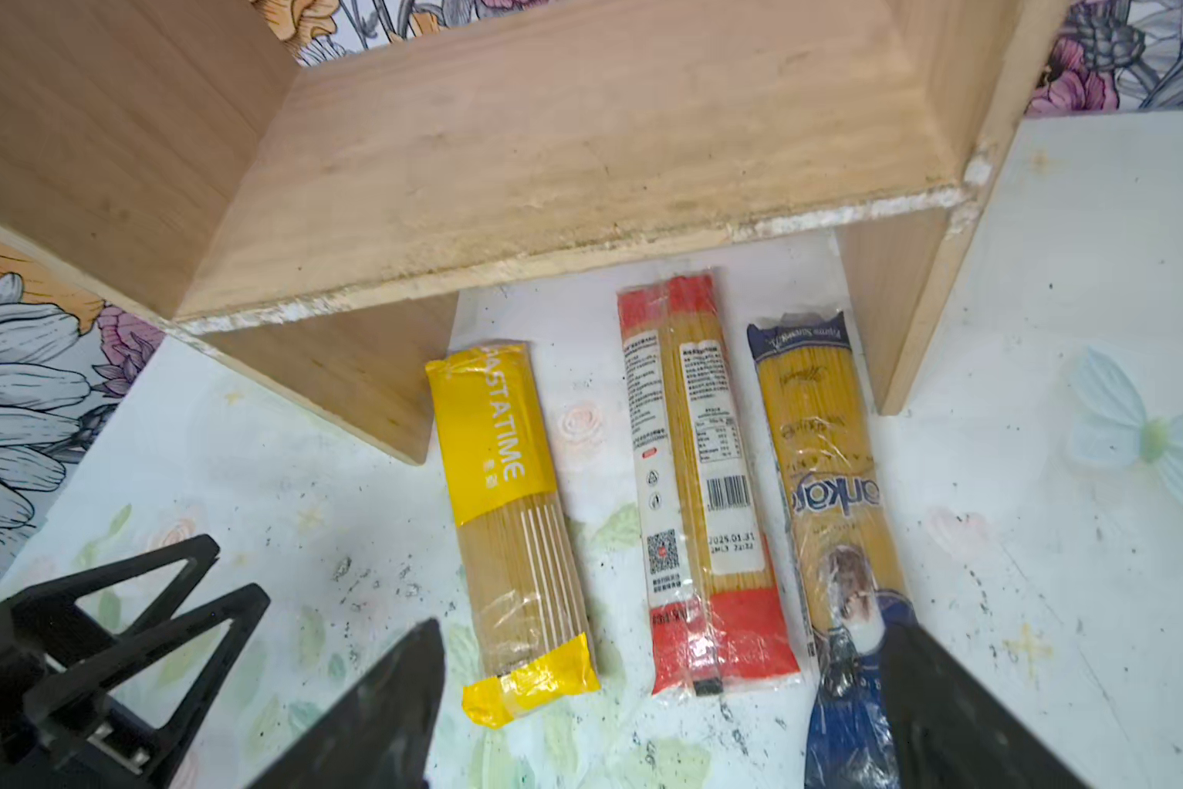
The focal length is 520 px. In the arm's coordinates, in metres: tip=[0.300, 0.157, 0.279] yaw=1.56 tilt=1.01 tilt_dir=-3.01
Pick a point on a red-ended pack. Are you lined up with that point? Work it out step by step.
Red-ended pack: at (699, 473)
Going straight down, the gripper lands at: (753, 666)
Gap right in the image ≈ -0.026 m
Gap up in the image ≈ 0.108 m
Image right, in the arm's axes = (cos(yaw), sin(yaw)) = (cos(1.56), sin(1.56)) = (0.011, 1.000)
Image up, in the arm's axes = (-sin(yaw), cos(yaw)) = (-1.000, 0.011)
Move = gap right · image right + gap up · image up = -0.026 · (0.011, 1.000) + 0.108 · (-1.000, 0.011) = (-0.108, -0.025) m
New position = tip + move = (0.300, 0.157) + (-0.108, -0.025) = (0.192, 0.132) m
Length of the move = √((-0.108)² + (-0.025)²) = 0.111 m
Lined up (within 0.02 m)? 0.111 ≥ 0.02, so no
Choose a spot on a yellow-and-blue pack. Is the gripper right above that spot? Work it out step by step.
Yellow-and-blue pack: at (823, 455)
Going straight down, the gripper lands at: (753, 666)
Gap right in the image ≈ 0.058 m
Gap up in the image ≈ 0.113 m
Image right, in the arm's axes = (cos(yaw), sin(yaw)) = (cos(1.56), sin(1.56)) = (0.011, 1.000)
Image up, in the arm's axes = (-sin(yaw), cos(yaw)) = (-1.000, 0.011)
Move = gap right · image right + gap up · image up = 0.058 · (0.011, 1.000) + 0.113 · (-1.000, 0.011) = (-0.112, 0.059) m
New position = tip + move = (0.300, 0.157) + (-0.112, 0.059) = (0.188, 0.216) m
Length of the move = √((-0.112)² + 0.059²) = 0.127 m
Lined up (within 0.02 m)? 0.127 ≥ 0.02, so no
